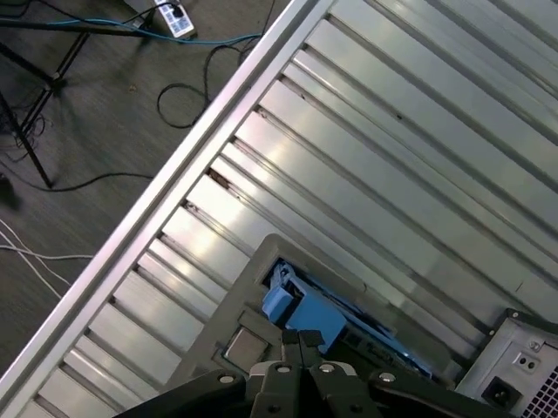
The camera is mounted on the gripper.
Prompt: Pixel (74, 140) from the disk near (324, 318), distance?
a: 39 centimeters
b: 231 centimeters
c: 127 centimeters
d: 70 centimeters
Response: c

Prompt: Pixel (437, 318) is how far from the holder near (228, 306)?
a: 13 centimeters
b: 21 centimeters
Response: b

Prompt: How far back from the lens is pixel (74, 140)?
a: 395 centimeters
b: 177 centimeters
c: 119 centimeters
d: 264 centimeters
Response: c

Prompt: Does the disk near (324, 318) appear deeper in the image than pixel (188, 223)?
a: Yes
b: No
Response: b

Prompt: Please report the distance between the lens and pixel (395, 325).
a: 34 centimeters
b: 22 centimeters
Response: a

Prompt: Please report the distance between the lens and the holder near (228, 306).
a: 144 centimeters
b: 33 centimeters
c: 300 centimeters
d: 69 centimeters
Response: b

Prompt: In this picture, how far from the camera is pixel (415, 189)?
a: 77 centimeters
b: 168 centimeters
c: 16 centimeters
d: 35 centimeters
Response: d

